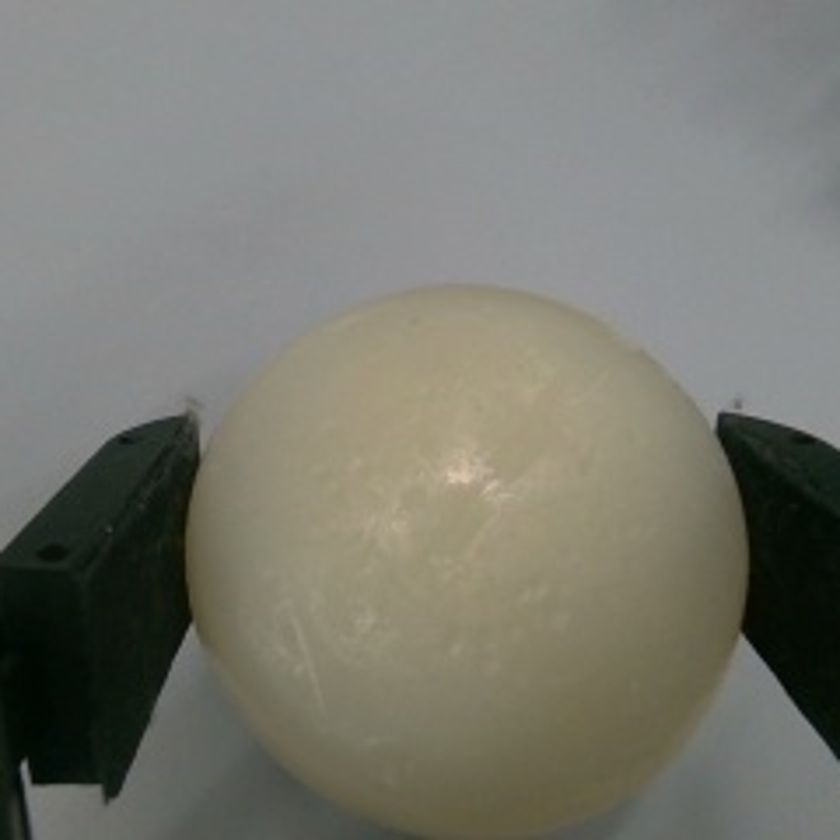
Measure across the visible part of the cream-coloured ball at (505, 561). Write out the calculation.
True span: about 5.9 cm
Endpoints: (190, 561), (743, 561)
Apparent span = 743 - 190 = 553 px
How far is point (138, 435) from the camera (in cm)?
9.0
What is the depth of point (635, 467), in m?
0.077
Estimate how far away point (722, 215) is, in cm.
17.6
